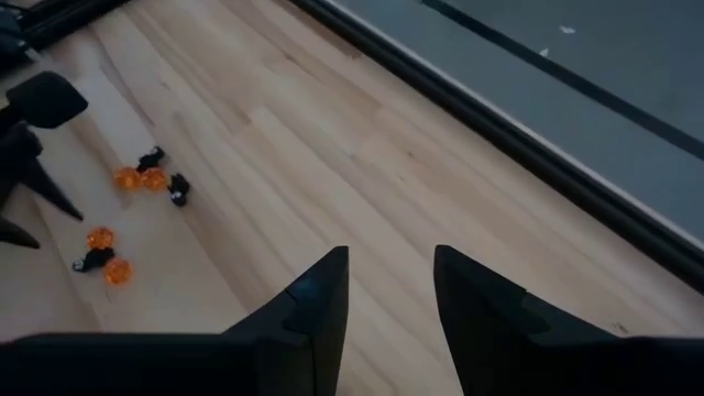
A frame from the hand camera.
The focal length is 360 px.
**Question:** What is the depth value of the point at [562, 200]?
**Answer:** ~32.5 cm.

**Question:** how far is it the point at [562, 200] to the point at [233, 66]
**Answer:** ~40.1 cm.

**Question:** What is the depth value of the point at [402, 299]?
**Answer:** ~29.9 cm.

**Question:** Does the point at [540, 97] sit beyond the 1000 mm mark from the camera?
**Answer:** Yes.

